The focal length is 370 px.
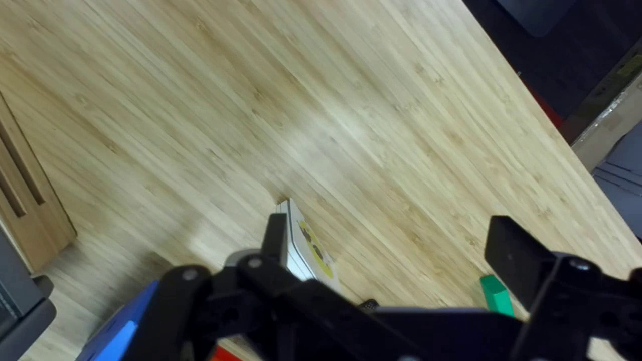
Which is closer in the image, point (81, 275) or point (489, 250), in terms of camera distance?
point (489, 250)

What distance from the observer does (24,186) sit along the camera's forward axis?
0.307 metres

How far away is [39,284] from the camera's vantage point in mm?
301

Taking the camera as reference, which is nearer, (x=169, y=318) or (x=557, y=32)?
(x=169, y=318)

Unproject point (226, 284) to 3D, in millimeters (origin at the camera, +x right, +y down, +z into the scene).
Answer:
(-29, 31, 113)

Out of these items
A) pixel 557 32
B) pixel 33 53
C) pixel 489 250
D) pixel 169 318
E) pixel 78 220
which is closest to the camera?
pixel 169 318

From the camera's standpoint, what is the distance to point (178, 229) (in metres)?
0.359

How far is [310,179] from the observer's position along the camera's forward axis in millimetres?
351

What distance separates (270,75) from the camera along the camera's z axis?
31.7 centimetres

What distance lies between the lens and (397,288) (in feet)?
1.311

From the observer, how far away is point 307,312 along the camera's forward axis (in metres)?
0.086

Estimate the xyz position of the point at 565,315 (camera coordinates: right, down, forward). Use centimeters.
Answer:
(5.7, 3.1, 8.6)

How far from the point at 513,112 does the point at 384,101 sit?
0.405 ft

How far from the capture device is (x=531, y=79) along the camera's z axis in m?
1.365

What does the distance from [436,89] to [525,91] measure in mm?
84

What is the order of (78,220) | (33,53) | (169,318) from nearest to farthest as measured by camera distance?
(169,318) → (33,53) → (78,220)

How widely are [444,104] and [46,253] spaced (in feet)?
1.209

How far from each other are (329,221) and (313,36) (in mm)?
172

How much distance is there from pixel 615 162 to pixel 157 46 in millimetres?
1641

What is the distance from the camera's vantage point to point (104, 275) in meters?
0.370

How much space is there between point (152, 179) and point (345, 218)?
0.186 meters

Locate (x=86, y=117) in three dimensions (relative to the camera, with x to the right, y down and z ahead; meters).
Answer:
(-0.203, -0.057, 0.318)
